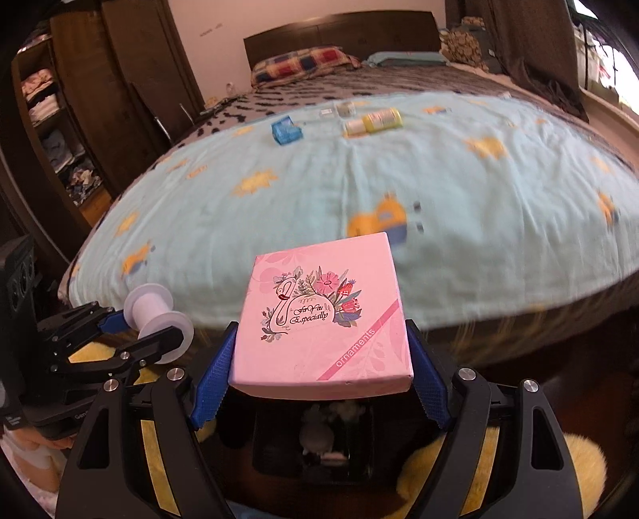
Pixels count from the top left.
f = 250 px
Work out which of the white spool at column 154, row 313 and the flat pink box at column 324, row 319 is closer to the camera.
the flat pink box
Which sits closer to the camera, the dark open bin at column 332, row 443 or the spot at column 491, row 327, in this frame?
the spot at column 491, row 327
0.07 metres — is the spot at column 382, row 258 closer than that to the camera? Write 1 for yes and 0 for no.
0
